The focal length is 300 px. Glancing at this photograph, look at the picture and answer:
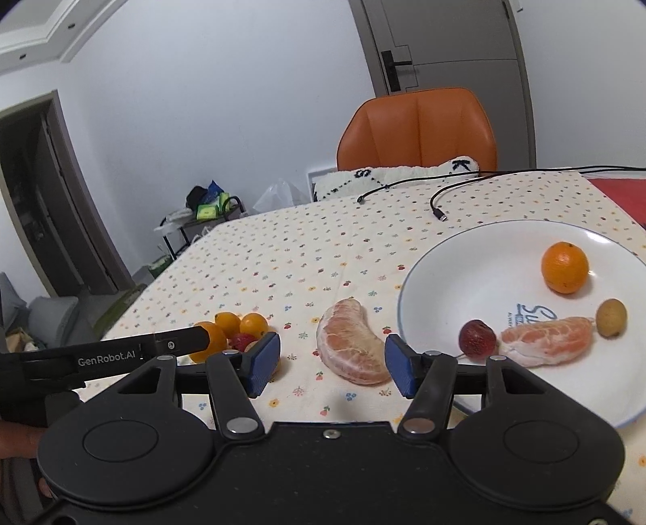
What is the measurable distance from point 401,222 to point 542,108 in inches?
57.20

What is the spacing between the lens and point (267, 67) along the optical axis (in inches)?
56.38

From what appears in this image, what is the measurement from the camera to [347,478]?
0.043 m

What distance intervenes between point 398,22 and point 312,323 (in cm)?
165.3

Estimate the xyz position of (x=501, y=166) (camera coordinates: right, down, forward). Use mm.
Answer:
(983, -583, 1488)

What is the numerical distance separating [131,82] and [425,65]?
199.6cm

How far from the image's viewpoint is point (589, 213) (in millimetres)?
280

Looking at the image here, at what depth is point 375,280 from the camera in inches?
11.42

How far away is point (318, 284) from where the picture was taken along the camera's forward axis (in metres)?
0.308

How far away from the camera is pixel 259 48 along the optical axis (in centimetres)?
136.8

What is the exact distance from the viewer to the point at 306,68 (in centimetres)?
141.1

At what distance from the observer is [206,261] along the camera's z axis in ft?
1.467

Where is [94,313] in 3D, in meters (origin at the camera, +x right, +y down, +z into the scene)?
(-2.246, 0.445, 2.167)

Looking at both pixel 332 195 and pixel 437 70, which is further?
pixel 437 70

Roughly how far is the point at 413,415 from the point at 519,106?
1836 millimetres

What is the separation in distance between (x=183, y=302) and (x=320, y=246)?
193 mm

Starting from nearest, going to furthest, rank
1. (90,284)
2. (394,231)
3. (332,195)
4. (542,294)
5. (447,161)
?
(542,294) < (394,231) < (447,161) < (332,195) < (90,284)

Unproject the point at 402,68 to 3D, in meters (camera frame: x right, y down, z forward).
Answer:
(0.374, -1.051, 1.317)

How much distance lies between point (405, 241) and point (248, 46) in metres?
1.717

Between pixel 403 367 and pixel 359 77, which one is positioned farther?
pixel 359 77

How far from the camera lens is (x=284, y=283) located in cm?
32.9

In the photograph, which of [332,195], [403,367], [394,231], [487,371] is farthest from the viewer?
[332,195]

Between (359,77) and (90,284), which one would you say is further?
(90,284)
